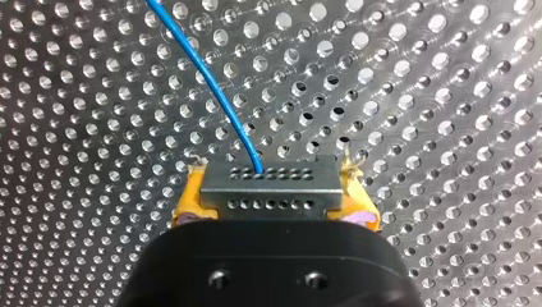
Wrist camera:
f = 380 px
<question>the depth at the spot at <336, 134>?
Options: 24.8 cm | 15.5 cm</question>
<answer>24.8 cm</answer>
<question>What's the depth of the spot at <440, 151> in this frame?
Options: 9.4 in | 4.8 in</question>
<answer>9.4 in</answer>
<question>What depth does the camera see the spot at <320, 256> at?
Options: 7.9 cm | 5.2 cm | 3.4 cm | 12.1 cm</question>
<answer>7.9 cm</answer>
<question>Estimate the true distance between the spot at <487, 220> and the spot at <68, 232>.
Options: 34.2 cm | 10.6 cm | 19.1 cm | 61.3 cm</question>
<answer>34.2 cm</answer>
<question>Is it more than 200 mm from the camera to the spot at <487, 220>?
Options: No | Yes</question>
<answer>Yes</answer>
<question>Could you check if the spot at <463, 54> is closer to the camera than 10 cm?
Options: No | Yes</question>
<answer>No</answer>
